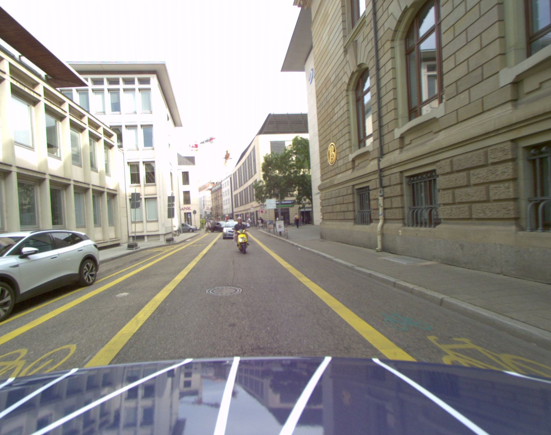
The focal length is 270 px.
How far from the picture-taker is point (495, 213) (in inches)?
252

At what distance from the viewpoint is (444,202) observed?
7676 mm

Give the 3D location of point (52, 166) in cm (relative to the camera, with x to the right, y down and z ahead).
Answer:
(-1148, -261, 1234)

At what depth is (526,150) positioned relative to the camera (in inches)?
232

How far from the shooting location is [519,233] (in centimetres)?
602

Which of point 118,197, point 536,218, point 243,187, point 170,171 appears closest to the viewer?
point 536,218

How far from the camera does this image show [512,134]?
5967mm

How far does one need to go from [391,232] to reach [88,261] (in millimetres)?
9593

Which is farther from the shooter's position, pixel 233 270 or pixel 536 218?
pixel 233 270

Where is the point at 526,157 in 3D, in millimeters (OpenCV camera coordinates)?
(4671, -1142, 5939)

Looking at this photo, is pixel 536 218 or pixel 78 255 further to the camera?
pixel 78 255

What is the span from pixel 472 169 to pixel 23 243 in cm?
996

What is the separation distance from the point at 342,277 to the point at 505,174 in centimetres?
406

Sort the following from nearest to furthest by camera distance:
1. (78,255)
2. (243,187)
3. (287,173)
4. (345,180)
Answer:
(78,255) → (345,180) → (287,173) → (243,187)

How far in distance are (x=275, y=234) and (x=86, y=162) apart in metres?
16.1

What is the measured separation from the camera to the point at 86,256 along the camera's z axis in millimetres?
6688

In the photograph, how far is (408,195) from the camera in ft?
30.6

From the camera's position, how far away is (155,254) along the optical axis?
1498 centimetres

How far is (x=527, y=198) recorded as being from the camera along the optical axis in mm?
5941

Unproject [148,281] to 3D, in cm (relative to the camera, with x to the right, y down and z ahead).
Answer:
(-379, 190, 747)

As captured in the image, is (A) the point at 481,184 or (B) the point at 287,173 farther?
(B) the point at 287,173

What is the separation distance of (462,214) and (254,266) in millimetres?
5951

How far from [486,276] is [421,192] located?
11.7 ft
